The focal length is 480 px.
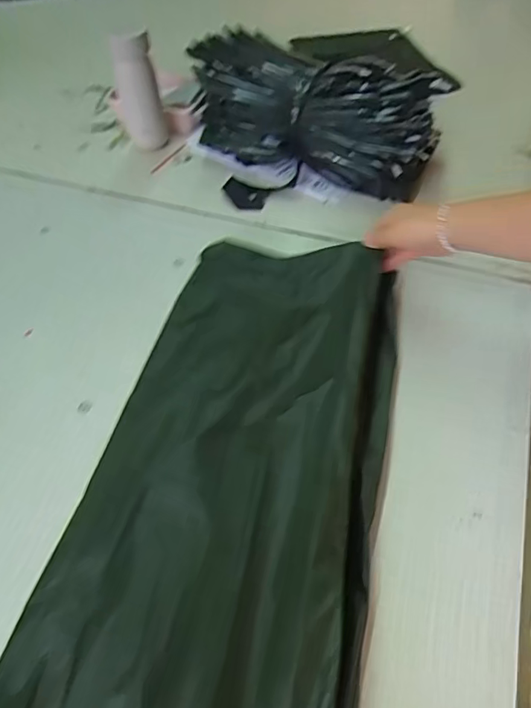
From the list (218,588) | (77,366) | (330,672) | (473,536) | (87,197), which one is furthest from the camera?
(87,197)

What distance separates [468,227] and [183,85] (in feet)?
2.160

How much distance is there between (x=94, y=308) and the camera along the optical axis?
0.626 metres

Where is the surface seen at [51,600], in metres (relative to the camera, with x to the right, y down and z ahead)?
(-0.174, 0.201, 0.387)

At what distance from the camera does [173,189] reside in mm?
744

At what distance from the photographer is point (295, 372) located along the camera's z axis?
489 mm

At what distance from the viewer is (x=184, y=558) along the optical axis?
0.384m

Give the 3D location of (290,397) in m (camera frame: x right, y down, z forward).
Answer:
(0.025, 0.043, 0.469)

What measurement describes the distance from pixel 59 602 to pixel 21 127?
0.780 meters

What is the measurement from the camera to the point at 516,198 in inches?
16.53

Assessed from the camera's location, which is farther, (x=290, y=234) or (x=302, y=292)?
(x=290, y=234)

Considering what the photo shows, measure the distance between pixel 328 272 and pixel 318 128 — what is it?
0.800 ft

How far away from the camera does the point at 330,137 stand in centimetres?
67.5

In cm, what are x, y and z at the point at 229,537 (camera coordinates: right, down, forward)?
(-2.9, 15.0, 39.0)

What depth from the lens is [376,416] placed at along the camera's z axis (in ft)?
1.560

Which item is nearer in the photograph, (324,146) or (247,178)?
(324,146)

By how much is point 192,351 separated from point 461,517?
1.056ft

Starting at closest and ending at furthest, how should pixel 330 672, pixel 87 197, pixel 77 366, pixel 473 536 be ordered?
pixel 330 672
pixel 473 536
pixel 77 366
pixel 87 197

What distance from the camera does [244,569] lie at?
373 mm

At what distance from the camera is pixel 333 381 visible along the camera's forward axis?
1.518ft

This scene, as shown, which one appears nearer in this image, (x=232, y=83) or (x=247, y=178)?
(x=232, y=83)

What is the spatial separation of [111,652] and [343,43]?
1180 mm

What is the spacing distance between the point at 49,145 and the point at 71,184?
0.131 m
